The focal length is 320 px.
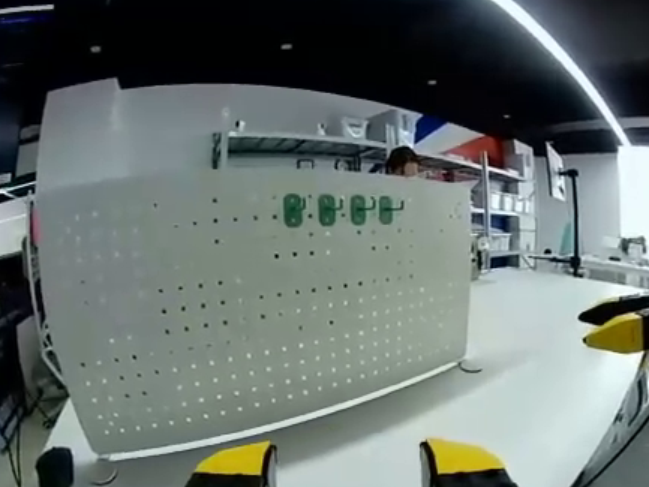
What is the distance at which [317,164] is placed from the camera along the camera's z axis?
3232 mm

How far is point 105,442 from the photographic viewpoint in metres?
0.29

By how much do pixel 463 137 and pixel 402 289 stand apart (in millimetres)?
4581

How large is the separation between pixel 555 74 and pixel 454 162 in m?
1.80

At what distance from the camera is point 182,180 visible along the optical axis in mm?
356

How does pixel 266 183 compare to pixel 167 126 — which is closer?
pixel 266 183

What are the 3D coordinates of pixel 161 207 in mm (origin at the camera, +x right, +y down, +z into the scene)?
(-196, -49, 346)

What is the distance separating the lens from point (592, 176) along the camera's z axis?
4084 mm

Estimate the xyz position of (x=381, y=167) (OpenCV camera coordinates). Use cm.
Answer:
(61.0, -85.3, 340.0)

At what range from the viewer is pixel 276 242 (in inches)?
16.21

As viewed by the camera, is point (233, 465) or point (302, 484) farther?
point (302, 484)

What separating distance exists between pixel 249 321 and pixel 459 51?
3.32 m

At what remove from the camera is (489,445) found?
1.042ft

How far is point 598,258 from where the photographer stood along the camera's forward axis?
8.611 feet

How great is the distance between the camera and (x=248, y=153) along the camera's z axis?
2.81m

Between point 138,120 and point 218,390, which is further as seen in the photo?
point 138,120

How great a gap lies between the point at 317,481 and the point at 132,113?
10.012ft
